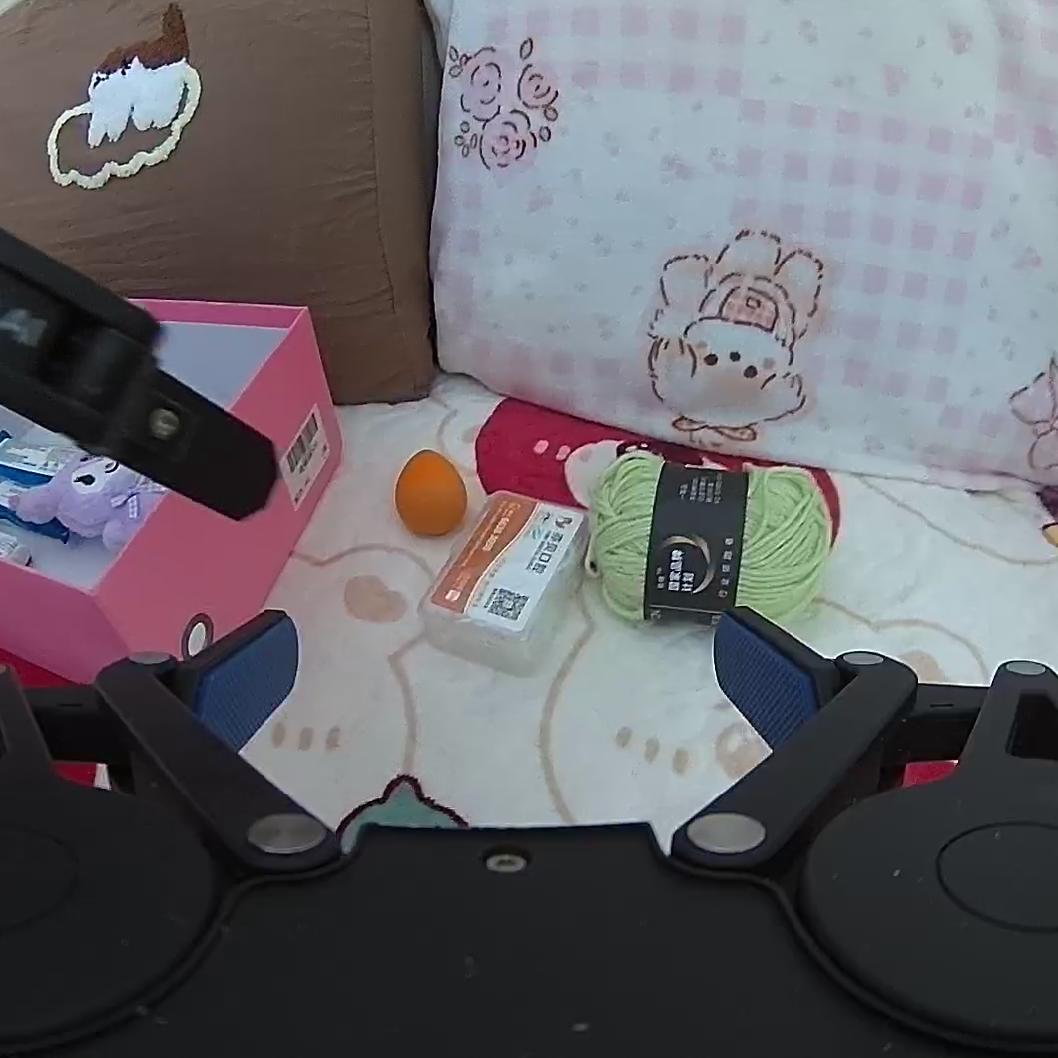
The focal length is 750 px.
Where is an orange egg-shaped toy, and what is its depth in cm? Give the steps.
Location: (430, 492)
Edge pixels: (403, 523), (457, 469)
Span in pixels = sqrt((457 - 403)**2 + (523 - 469)**2) = 76 px
True span ~ 4.2 cm
Distance = focal length * true span / span in pixels = 750 * 4.2 / 76 = 41.4 cm
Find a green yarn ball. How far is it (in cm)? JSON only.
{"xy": [786, 515], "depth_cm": 31.9}
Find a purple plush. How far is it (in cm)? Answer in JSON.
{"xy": [92, 497], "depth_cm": 39.0}
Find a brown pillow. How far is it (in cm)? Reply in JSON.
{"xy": [214, 114], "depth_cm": 40.7}
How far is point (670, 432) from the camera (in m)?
0.459
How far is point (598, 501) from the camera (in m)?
0.359
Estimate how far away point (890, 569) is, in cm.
36.8
